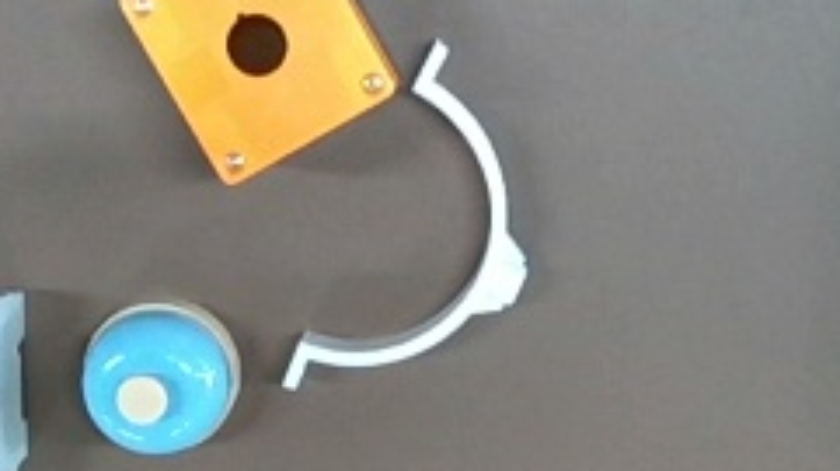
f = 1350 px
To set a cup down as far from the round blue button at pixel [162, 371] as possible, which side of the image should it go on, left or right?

right

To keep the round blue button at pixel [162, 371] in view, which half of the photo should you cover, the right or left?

right

